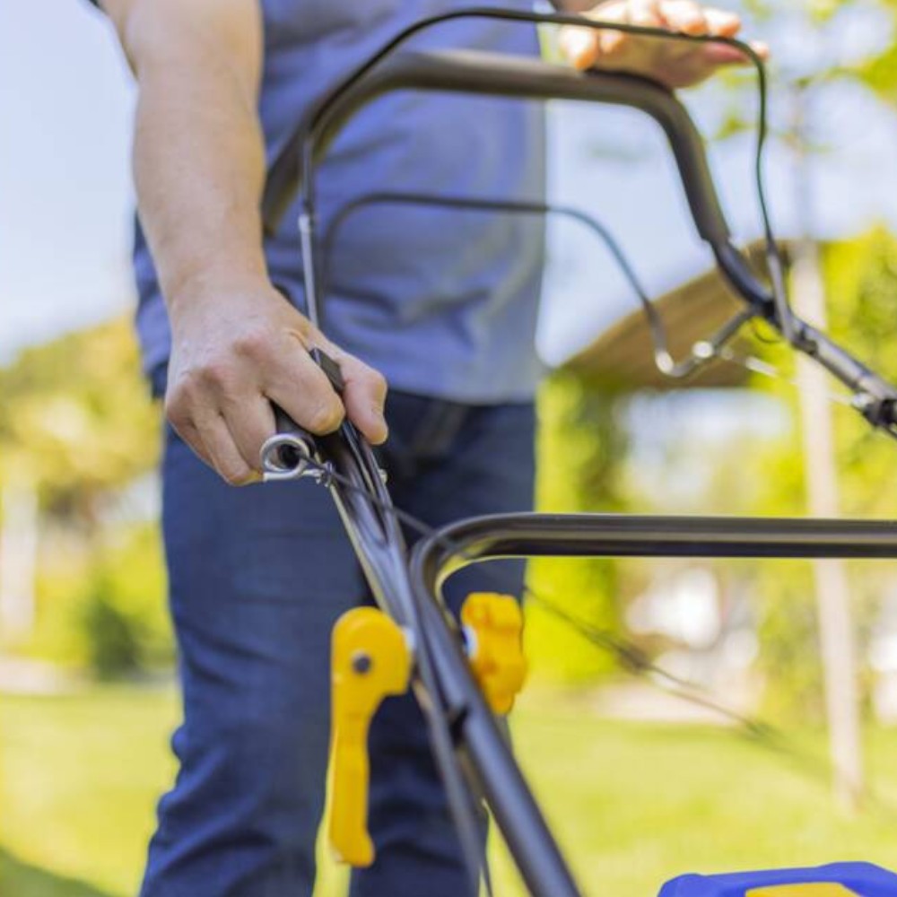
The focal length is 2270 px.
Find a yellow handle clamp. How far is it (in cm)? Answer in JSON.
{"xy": [352, 717], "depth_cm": 101.7}
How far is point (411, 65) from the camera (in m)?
1.45
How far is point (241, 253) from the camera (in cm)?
125.9
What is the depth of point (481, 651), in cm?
105.4
